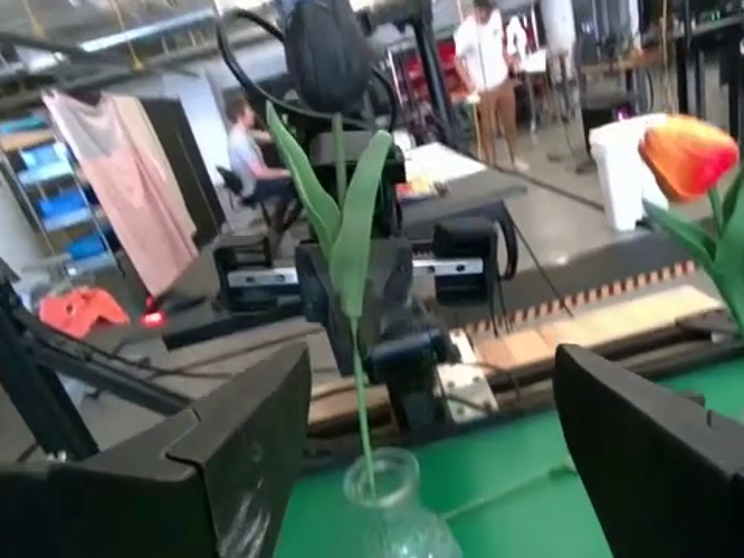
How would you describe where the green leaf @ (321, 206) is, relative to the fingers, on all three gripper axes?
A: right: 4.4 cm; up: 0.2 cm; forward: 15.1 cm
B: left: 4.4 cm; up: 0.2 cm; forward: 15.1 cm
B
